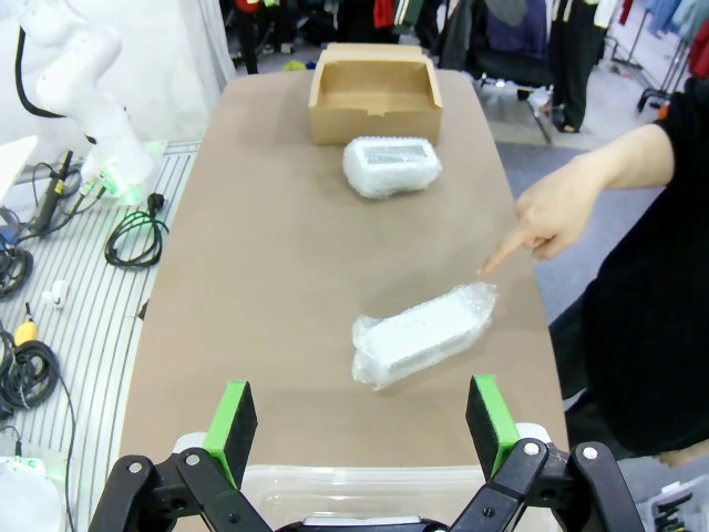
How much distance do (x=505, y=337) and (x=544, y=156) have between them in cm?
195.7

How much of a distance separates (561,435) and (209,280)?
1.790 ft

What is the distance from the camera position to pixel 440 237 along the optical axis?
0.624 meters

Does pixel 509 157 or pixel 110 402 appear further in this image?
pixel 509 157

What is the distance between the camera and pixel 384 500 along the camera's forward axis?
418 mm

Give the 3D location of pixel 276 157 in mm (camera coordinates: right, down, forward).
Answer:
(-150, -219, 736)

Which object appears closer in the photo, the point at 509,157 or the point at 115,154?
the point at 115,154

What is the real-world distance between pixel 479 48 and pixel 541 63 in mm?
387

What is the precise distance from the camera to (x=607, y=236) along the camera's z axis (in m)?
1.799

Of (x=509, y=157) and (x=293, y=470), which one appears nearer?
(x=293, y=470)

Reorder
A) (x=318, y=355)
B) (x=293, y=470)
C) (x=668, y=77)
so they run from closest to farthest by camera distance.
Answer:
(x=293, y=470) < (x=318, y=355) < (x=668, y=77)

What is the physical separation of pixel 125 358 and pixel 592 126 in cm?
287.9

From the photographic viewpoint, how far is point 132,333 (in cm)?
68.8

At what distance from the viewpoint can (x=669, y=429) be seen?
437 mm

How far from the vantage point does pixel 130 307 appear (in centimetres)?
71.7

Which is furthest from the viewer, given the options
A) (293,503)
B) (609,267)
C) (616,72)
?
(616,72)

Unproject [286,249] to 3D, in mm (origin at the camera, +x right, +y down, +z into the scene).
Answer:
(-106, -37, 616)

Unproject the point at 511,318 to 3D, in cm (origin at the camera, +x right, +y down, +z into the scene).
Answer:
(22.2, 6.4, 54.5)

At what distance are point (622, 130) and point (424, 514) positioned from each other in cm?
295.6

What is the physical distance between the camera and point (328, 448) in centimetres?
45.6

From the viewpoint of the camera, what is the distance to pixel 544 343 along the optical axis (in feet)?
1.716

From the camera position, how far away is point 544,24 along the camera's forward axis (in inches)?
74.06

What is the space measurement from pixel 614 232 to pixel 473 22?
4.699 feet
